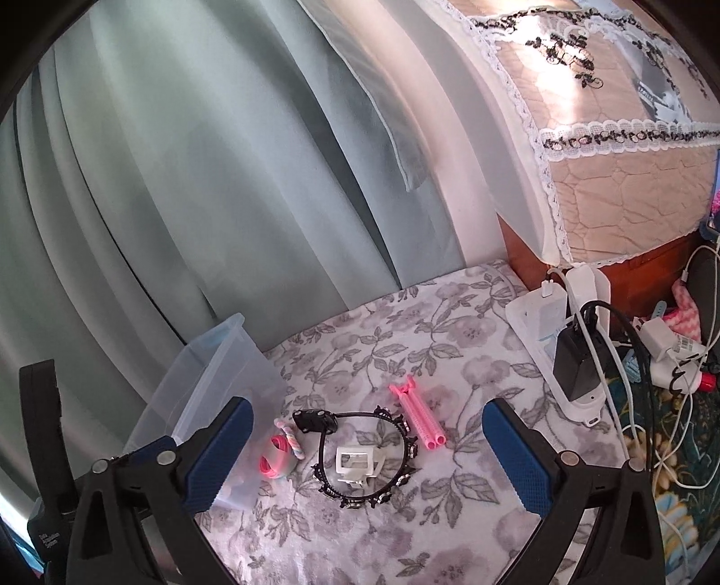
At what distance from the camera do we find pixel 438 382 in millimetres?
340

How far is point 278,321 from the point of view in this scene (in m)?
0.581

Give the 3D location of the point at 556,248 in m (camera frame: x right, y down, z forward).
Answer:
(0.215, -0.077, 0.251)

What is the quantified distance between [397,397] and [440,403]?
63mm

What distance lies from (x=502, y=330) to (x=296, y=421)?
320 millimetres

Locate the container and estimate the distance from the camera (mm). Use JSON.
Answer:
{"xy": [216, 360], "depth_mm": 340}

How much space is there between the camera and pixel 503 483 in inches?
7.90

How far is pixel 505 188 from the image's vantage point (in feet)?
0.960

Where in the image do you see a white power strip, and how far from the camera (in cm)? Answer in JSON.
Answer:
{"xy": [583, 411], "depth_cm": 19.2}

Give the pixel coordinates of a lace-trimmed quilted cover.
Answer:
(608, 189)

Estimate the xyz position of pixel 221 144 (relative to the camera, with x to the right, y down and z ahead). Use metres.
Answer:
(-0.233, -0.281, 0.341)

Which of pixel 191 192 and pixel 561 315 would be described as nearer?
pixel 561 315

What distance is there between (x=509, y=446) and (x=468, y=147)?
0.457 m

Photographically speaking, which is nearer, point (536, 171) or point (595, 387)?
point (595, 387)

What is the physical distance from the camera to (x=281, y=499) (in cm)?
30.2

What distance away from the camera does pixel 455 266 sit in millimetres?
509

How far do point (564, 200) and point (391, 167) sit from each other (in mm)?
257

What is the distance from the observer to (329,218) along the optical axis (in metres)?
0.424

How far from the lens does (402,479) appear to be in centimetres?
25.0

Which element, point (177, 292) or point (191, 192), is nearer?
point (191, 192)
